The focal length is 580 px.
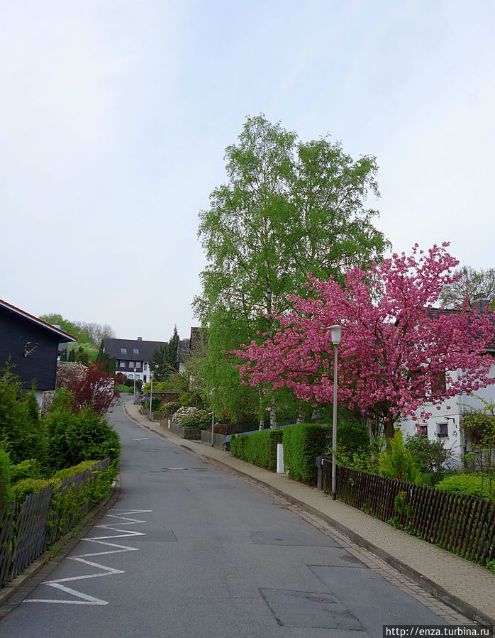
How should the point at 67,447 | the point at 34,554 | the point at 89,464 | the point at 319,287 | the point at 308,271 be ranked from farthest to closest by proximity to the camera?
the point at 308,271, the point at 319,287, the point at 67,447, the point at 89,464, the point at 34,554

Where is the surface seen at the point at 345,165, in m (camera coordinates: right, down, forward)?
(4.60, -7.23, 27.47)

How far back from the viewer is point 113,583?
23.3 feet

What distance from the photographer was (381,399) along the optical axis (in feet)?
54.2

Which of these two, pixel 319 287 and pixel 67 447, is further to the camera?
pixel 319 287

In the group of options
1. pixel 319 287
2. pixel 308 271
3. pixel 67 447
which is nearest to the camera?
pixel 67 447

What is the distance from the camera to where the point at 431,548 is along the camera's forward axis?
979 centimetres

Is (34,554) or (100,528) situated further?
(100,528)

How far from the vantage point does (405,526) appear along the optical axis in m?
11.4

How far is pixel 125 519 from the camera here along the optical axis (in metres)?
12.4

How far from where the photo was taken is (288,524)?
1262 cm

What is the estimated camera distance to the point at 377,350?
16891 millimetres

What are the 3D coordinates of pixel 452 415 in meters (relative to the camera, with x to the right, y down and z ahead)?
(8.41, 3.95, 23.84)

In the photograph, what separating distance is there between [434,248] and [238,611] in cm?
1356

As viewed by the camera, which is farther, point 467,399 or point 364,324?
point 467,399

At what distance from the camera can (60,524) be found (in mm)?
9453

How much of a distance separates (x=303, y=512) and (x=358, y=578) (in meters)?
6.64

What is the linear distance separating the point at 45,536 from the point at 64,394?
16.3 m

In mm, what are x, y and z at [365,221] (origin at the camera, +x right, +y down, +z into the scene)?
(5525, -4580, 27250)

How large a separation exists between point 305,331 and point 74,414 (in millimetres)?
7823

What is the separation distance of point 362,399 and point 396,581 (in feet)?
29.6

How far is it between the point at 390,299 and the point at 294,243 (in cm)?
983

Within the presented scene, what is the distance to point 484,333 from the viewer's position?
56.0 ft
